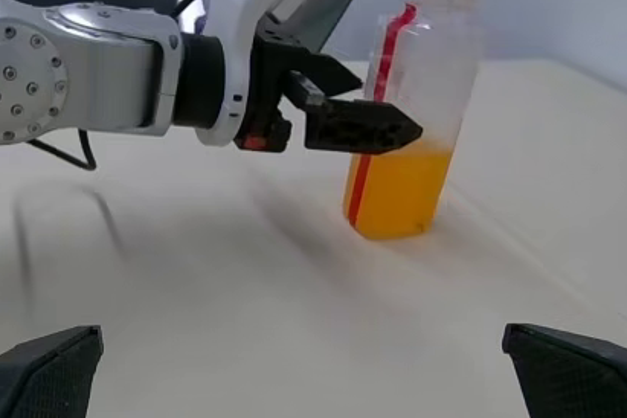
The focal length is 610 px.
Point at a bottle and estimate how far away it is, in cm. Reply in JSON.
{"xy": [429, 52], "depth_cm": 32.5}
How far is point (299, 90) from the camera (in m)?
0.316
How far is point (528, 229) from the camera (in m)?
0.418
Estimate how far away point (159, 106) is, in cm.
30.2
